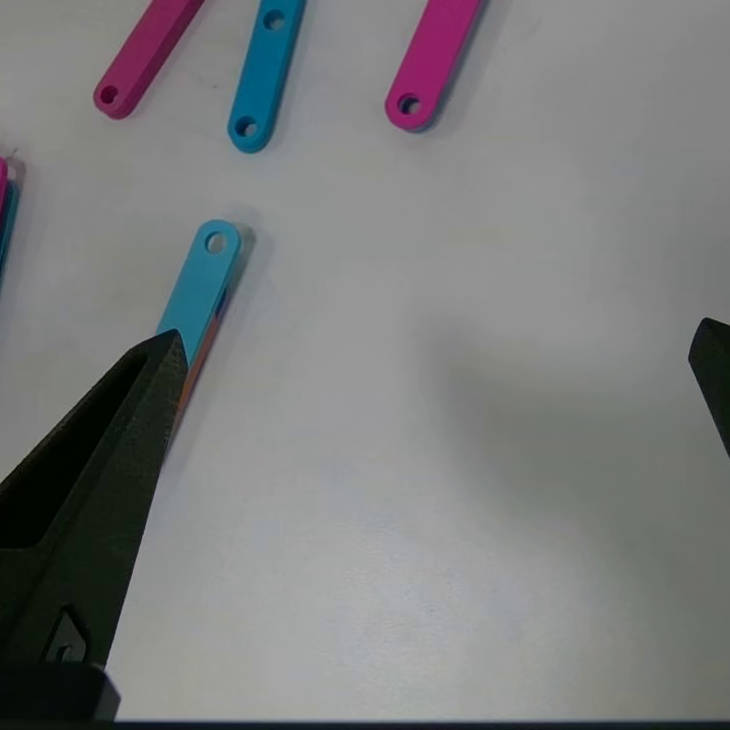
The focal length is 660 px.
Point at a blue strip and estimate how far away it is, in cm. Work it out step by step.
Position in the image: (205, 277)
Edges: (176, 279), (224, 300)
Size in the image = √((224 - 176)² + (300 - 279)²) = 52 px
Physical size ≈ 2.2 cm
Distance from the camera = focal length × physical size / size in the image = 660 × 2.2 / 52 = 27.9 cm
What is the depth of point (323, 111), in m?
0.283
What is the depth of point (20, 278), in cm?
30.3
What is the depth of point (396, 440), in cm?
25.4
